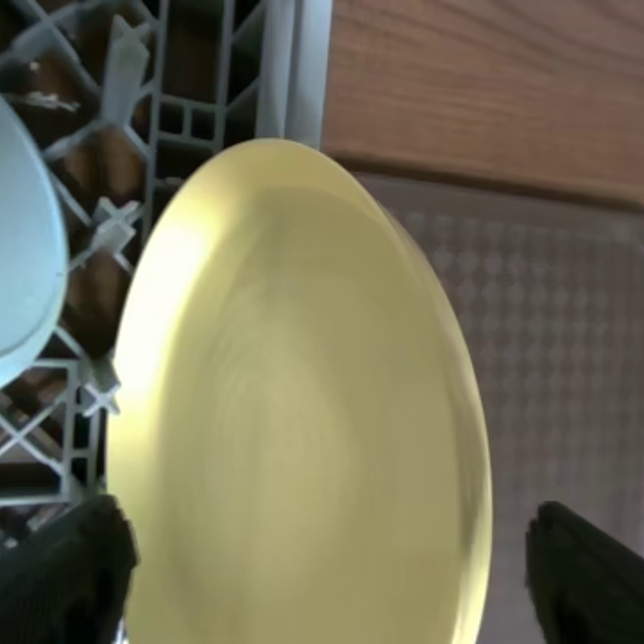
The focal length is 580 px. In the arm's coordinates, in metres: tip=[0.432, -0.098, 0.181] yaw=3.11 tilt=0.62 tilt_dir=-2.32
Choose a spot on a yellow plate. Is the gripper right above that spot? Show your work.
Yellow plate: at (297, 467)
Going straight down, the gripper lands at: (169, 407)
Gap right in the image ≈ 0.025 m
Gap up in the image ≈ -0.008 m
Image right, in the arm's axes = (cos(yaw), sin(yaw)) = (cos(3.11), sin(3.11)) = (-1.000, 0.032)
Image up, in the arm's axes = (-sin(yaw), cos(yaw)) = (-0.032, -1.000)
Move = gap right × image right + gap up × image up = 0.025 × (-1.000, 0.032) + (-0.008) × (-0.032, -1.000) = (-0.025, 0.009) m
Goal = tip + move = (0.432, -0.098) + (-0.025, 0.009) = (0.407, -0.089) m
Distance to move = √((-0.025)² + 0.009²) = 0.027 m
Lined up (within 0.02 m)? 0.027 ≥ 0.02, so no
